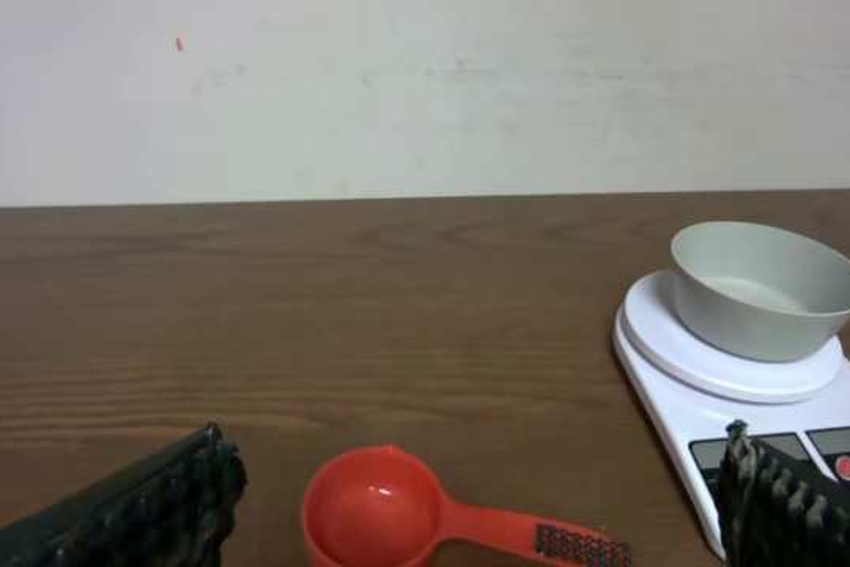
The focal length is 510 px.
What left-right shift would put the TCP in line with the scale at x=814, y=408? Tell me briefly.

Around 20.1 cm right.

Which direction and how far sideways to align the fingertips with the orange-red plastic scoop at x=380, y=512? Tell me briefly.

Close to 5.2 cm left.

The bowl at x=772, y=290: left or right of the hand? Tell me briefly.

It's right for the bowl at x=772, y=290.

what's the forward distance to the scale at x=814, y=408 from the fingertips along the gripper's axis
Tell me briefly.

The scale at x=814, y=408 is 17.3 cm ahead.

Distance the end effector must still advance to draw even with the bowl at x=772, y=290? Tell me briefly.

Roughly 26.8 cm ahead of the tips.

